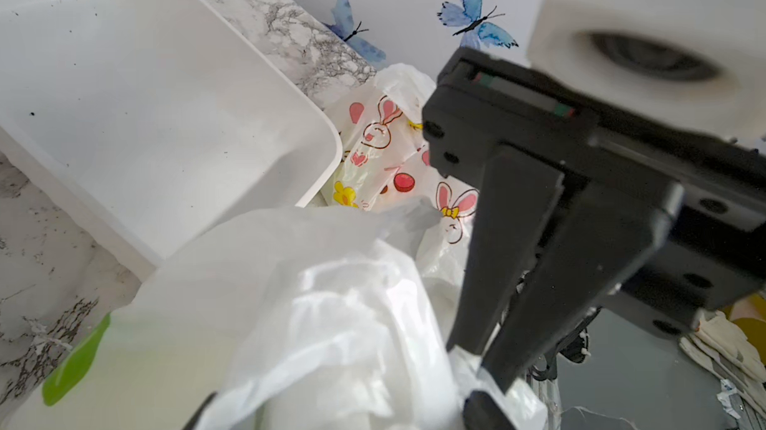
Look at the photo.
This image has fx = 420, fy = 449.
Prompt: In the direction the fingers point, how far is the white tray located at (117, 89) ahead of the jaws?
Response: 35.4 cm ahead.

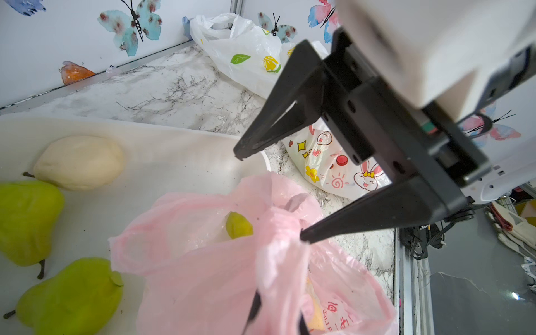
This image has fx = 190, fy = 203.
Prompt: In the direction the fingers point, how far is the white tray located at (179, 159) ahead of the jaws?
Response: 24.8 cm ahead.

